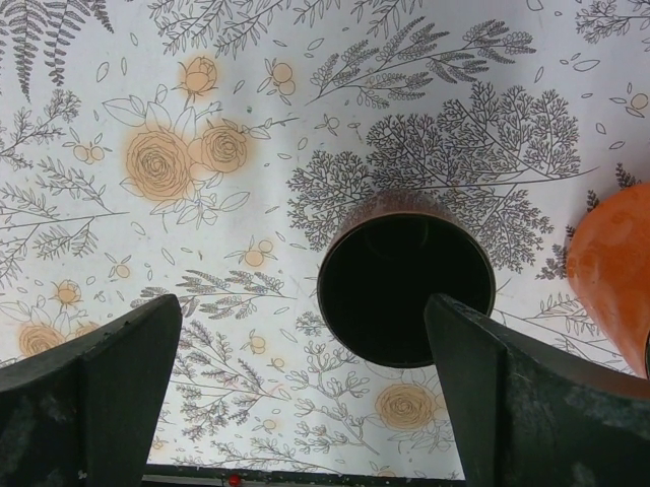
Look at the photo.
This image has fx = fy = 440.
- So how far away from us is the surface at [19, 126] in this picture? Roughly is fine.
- 25 cm
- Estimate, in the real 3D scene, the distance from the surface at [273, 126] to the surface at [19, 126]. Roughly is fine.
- 15 cm
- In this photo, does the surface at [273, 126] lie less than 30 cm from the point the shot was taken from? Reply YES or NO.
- YES
